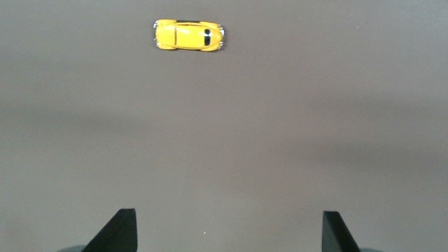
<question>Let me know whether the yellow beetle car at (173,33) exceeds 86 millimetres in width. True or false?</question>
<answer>false</answer>
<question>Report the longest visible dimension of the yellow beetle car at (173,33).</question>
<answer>110 millimetres</answer>
